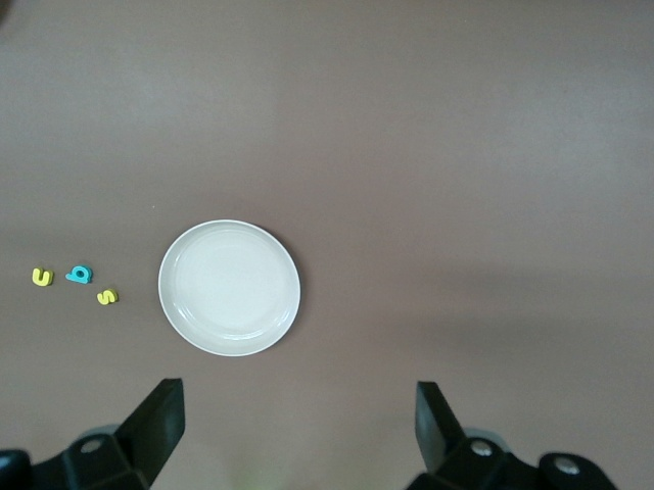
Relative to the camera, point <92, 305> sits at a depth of 58.5 cm.
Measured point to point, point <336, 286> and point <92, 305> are 36.5 cm apart.
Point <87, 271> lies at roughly 56.7 cm from the camera.
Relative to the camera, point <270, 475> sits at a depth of 63.9 cm.
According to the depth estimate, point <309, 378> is 60.3 cm from the camera.
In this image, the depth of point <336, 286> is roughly 57.2 cm.
